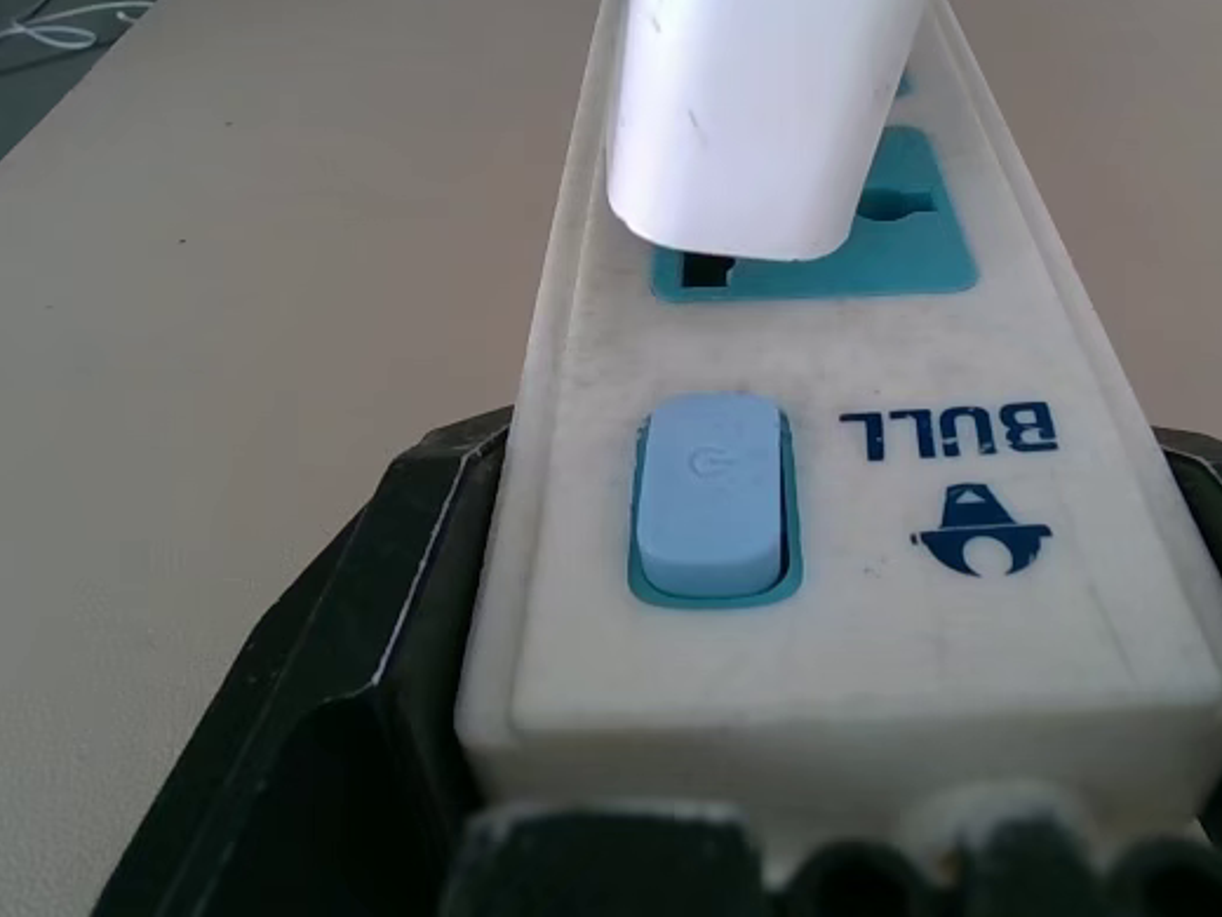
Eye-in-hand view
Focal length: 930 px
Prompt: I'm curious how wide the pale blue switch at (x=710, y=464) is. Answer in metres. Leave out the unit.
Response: 0.011

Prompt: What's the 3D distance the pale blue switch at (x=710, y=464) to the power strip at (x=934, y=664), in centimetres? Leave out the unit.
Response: 2.2

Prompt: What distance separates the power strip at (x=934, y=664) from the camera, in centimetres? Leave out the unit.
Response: 6.5

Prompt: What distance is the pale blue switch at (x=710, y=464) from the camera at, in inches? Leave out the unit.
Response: 2.8

